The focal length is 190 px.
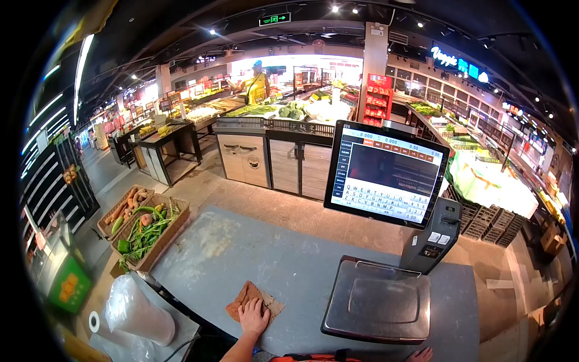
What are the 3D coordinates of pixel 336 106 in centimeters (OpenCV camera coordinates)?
(40.8, -102.4, 197.2)

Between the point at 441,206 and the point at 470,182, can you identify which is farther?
the point at 470,182

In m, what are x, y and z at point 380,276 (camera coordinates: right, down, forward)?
(0.275, 0.287, 0.564)

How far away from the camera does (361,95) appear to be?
3.01 m

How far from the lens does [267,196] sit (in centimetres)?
213.2

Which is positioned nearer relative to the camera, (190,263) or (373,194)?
(373,194)

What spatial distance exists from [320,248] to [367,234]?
3.657 ft

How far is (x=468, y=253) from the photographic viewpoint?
125.5 centimetres

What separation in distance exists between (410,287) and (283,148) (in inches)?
66.22

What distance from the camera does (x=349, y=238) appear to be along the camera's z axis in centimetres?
168.2

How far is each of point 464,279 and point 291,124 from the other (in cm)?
179.2

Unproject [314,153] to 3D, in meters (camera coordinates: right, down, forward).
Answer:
(0.120, -0.400, 1.793)

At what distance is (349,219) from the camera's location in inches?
74.06

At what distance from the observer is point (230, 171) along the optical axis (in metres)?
2.32

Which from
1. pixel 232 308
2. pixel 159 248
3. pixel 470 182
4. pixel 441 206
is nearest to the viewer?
pixel 441 206

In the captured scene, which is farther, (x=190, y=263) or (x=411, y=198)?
(x=190, y=263)

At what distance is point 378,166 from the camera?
3.330ft

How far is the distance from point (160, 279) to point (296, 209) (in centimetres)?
154.0

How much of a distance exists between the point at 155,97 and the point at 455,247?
11.64 metres

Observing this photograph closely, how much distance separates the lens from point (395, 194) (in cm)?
49.9

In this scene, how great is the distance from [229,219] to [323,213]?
118.7 cm

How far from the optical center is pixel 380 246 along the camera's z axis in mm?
1571

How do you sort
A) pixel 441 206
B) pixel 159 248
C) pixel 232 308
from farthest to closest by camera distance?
pixel 159 248 → pixel 232 308 → pixel 441 206
